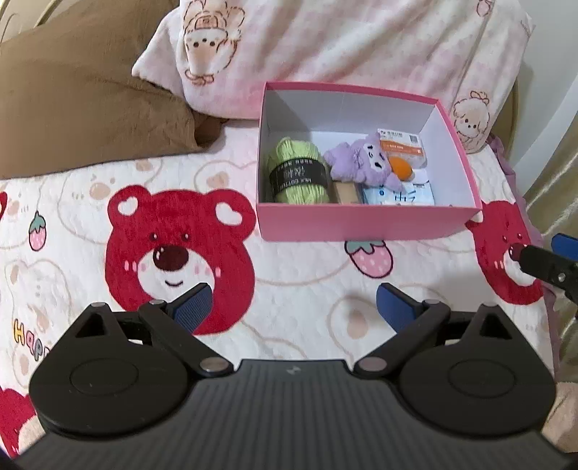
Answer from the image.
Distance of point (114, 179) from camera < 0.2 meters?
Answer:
No.
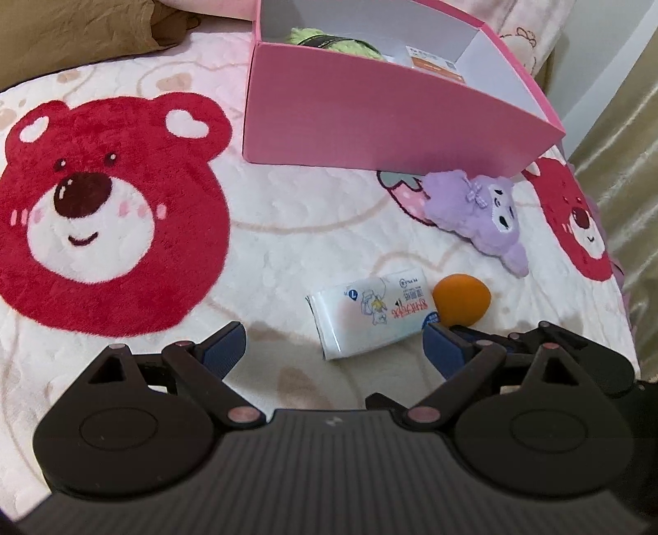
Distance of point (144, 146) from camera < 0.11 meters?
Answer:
No.
